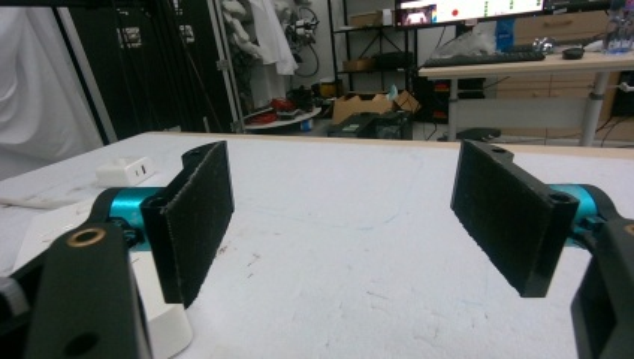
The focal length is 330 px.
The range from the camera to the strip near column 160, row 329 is 16.6 cm.
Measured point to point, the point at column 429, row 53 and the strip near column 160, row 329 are 314.0 cm apart.
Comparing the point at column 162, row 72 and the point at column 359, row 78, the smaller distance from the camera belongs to the point at column 162, row 72.
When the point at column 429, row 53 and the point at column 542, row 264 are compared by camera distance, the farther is the point at column 429, row 53.
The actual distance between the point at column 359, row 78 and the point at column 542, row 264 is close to 337.9 cm.
